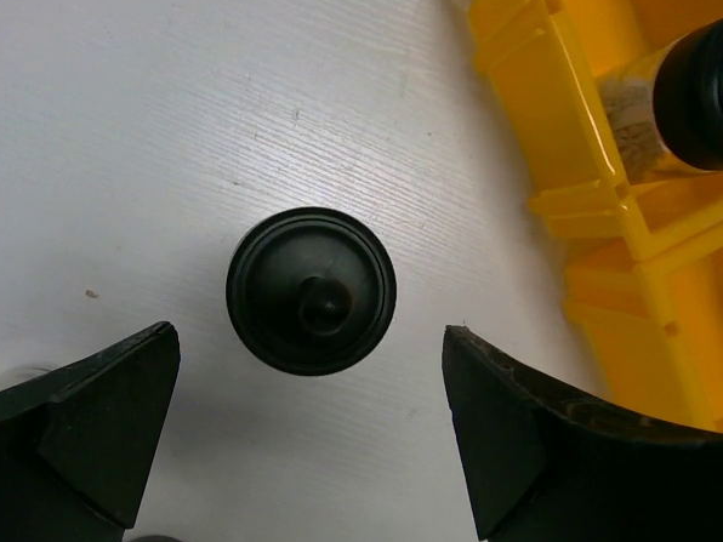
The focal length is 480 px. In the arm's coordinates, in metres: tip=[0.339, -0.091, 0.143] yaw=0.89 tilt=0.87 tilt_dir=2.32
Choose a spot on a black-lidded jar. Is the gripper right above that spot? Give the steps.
Black-lidded jar: at (662, 100)
Where the gripper would land: (308, 333)
Error right in the image ~ 0.158 m
Error up in the image ~ 0.093 m
Image right, in the arm's axes = (cos(yaw), sin(yaw)) = (cos(0.89), sin(0.89)) = (0.629, 0.777)
Image up, in the arm's axes = (-sin(yaw), cos(yaw)) = (-0.777, 0.629)
Move = error right * image right + error up * image up = 0.158 * (0.629, 0.777) + 0.093 * (-0.777, 0.629) = (0.027, 0.181) m
Goal = tip + move = (0.339, -0.091) + (0.027, 0.181) = (0.366, 0.090) m
Length of the move = sqrt(0.027**2 + 0.181**2) = 0.183 m
Lined up (within 0.02 m)? 0.183 >= 0.02, so no
